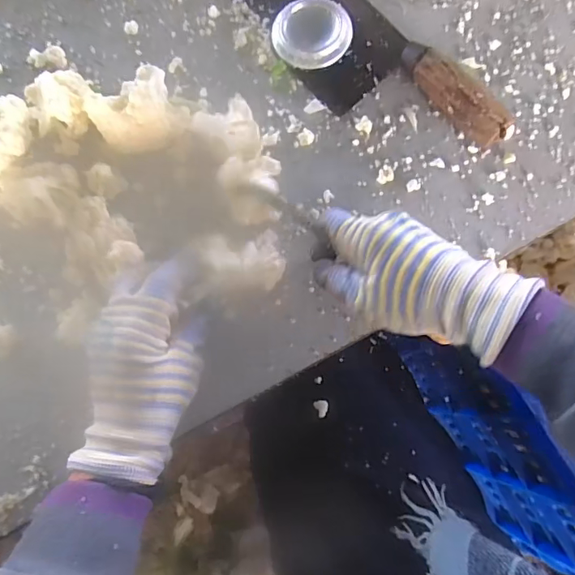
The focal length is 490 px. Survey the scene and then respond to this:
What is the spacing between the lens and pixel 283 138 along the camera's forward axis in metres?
0.391

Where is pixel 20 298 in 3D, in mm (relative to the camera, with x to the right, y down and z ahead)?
(-196, 8, 353)

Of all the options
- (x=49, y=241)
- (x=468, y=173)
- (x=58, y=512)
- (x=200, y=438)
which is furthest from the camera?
(x=200, y=438)

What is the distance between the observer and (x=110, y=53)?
1.331 ft

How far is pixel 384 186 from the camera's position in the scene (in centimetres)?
38.7

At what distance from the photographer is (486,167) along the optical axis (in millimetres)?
394

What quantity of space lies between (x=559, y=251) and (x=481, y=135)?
0.185 metres

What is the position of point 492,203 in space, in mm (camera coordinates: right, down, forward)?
(158, -64, 387)

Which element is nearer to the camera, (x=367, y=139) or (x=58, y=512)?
(x=58, y=512)

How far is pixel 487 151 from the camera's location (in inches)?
15.59

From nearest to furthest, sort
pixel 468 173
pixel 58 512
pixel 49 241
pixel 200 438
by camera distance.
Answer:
pixel 58 512 < pixel 49 241 < pixel 468 173 < pixel 200 438

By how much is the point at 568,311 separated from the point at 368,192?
0.558 ft

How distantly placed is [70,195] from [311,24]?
0.229m

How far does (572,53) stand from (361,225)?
0.891 ft

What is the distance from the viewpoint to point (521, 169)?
39.6 centimetres

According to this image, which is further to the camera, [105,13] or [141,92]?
[105,13]

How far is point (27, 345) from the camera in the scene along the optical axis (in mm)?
345

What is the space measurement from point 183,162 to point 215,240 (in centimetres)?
7.7

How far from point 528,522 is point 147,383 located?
47.7 cm

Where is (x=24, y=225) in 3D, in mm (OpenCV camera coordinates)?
(-195, -46, 359)

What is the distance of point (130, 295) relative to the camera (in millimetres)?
288

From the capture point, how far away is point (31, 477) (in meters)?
0.323

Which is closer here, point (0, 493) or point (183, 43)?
point (0, 493)
